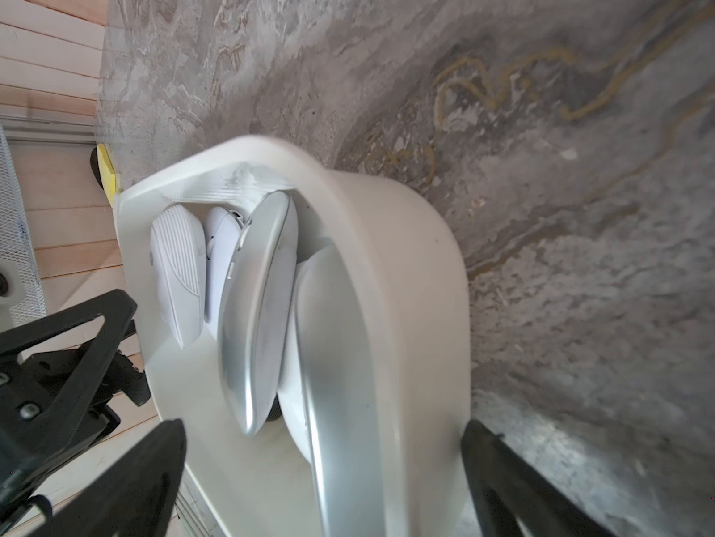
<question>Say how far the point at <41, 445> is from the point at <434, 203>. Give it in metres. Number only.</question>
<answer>0.201</answer>
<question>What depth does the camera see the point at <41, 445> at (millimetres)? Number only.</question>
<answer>124</answer>
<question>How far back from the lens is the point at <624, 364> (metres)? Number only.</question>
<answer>0.089</answer>
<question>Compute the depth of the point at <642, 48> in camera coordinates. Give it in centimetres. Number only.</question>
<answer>7.6</answer>
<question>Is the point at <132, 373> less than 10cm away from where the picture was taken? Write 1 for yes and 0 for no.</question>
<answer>0</answer>
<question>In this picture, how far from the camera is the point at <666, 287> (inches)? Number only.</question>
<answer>3.2</answer>
